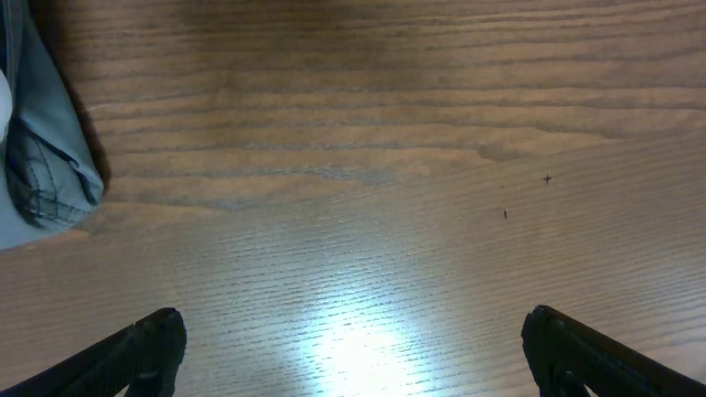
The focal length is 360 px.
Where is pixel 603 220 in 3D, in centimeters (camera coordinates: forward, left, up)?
(25.8, -18.0, -1.5)

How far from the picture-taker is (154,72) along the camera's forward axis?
0.655 ft

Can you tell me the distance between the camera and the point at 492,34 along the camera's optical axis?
228 mm

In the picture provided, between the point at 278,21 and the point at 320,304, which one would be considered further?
the point at 320,304

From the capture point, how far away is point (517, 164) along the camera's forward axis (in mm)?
242

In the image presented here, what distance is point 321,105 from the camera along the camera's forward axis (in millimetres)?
217

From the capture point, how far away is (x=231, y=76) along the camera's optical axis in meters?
0.206

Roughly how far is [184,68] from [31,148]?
0.276ft

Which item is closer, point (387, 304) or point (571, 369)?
point (571, 369)

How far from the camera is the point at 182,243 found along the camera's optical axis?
214 mm

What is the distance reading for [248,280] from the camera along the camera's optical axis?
22.3 cm

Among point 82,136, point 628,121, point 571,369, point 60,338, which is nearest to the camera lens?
point 571,369

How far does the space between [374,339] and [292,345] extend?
5.4 centimetres

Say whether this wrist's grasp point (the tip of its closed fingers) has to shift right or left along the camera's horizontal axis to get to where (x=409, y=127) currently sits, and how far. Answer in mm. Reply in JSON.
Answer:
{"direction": "right", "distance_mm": 35}

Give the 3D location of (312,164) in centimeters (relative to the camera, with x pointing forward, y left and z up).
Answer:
(22.0, 2.7, 2.1)

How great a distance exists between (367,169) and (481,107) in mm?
85

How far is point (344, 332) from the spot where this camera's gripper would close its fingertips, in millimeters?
153

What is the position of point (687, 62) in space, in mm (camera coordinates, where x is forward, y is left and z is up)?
(253, -236, 97)

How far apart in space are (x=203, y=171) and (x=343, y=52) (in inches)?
4.31

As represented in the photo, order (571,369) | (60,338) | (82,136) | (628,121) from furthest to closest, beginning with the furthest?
(628,121), (60,338), (82,136), (571,369)

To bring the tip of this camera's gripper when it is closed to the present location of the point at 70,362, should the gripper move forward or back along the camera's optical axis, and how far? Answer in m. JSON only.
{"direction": "back", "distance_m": 0.032}

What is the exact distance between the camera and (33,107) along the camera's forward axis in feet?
0.576

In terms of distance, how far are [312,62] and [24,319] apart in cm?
22.5

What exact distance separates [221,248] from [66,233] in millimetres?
86

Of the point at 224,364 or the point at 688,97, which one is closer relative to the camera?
the point at 224,364

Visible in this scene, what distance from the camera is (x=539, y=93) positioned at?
0.780 ft

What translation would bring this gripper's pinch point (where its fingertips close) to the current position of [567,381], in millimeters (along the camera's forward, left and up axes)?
(-16, -48, -7)
